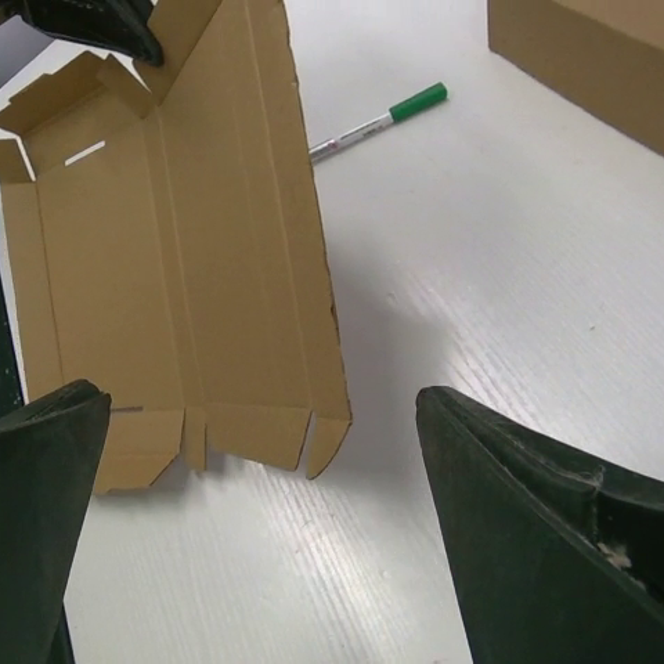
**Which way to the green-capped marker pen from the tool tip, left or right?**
right

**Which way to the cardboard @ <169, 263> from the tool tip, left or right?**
left

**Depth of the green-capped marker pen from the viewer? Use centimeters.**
39.3

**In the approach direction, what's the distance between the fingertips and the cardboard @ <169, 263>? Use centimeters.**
17.9

